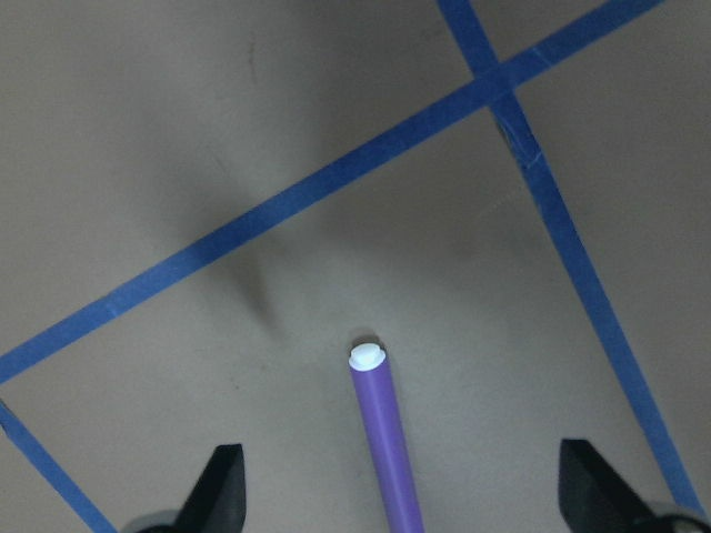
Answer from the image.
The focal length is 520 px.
### The purple pen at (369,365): how do the jaws need to move on all three axes to get there?
0.3 inches to the left, 0.5 inches up, 1.8 inches forward.

